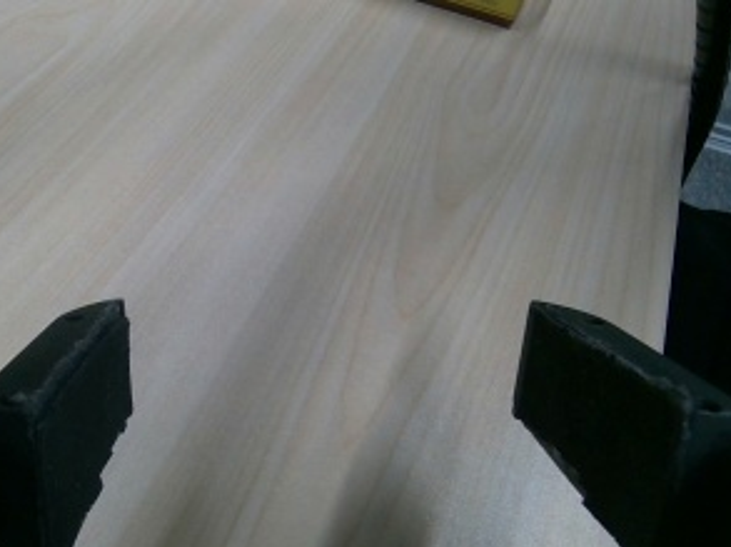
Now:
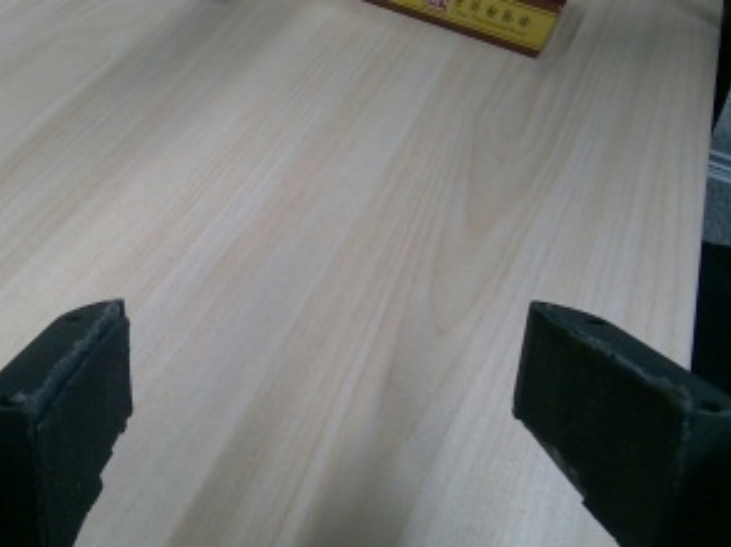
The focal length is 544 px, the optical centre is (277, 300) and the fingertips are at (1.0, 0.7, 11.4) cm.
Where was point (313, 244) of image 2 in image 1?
[274, 228]
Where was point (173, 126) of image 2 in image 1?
[131, 111]
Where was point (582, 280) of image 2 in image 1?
[553, 258]
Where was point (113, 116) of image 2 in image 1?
[69, 103]
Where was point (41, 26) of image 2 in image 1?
out of view
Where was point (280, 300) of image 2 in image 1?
[239, 288]
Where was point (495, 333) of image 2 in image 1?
[461, 314]
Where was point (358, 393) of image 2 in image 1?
[317, 381]
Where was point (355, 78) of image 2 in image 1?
[321, 55]
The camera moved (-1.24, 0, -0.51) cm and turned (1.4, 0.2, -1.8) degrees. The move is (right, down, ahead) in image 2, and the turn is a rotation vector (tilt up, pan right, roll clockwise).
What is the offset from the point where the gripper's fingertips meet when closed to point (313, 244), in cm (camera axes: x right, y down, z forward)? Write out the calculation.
In image 1: (274, 228)
Lens distortion: small
Corrected for the turn = (274, 228) rotated by (-1.4, -0.2, 1.8) degrees = (274, 241)
Shift in x = 274 − 313 = -39 px
Pixels from centre = 274 − 277 = -3 px
Depth = (focal length × move right − pixels from centre × move ahead) ÷ shift = (544 × (-1.24) − (-3) × (-0.51)) ÷ (-39) = (-674.56 − 1.53) ÷ (-39) = -676.09 ÷ (-39) = 17.3 cm
Right of the camera = (x − centre x) × depth ÷ focal length = (313 − 277) × 17.3 ÷ 544 = 1.1 cm
Down from the camera = (y − centre y) × depth ÷ focal length = (244 − 300) × 17.3 ÷ 544 = -1.8 cm
From the fingertips = (right, down, depth) − fingertips = (1.1, -1.8, 17.3) − (1.0, 0.7, 11.4) = (0.1, -2.5, 5.9) cm
Between the fingers? no
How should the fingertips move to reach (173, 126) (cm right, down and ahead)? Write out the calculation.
In image 1: (131, 111)
Lens distortion: small
Corrected for the turn = (131, 111) rotated by (-1.4, -0.2, 1.8) degrees = (136, 121)
Shift in x = 136 − 173 = -37 px
Pixels from centre = 136 − 277 = -141 px
Depth = (focal length × move right − pixels from centre × move ahead) ÷ shift = (544 × (-1.24) − (-141) × (-0.51)) ÷ (-37) = (-674.56 − 71.91) ÷ (-37) = -746.47 ÷ (-37) = 20.2 cm
Right of the camera = (x − centre x) × depth ÷ focal length = (173 − 277) × 20.2 ÷ 544 = -3.9 cm
Down from the camera = (y − centre y) × depth ÷ focal length = (126 − 300) × 20.2 ÷ 544 = -6.5 cm
From the fingertips = (right, down, depth) − fingertips = (-3.9, -6.5, 20.2) − (1.0, 0.7, 11.4) = (-4.9, -7.2, 8.8) cm
Between the fingers? no
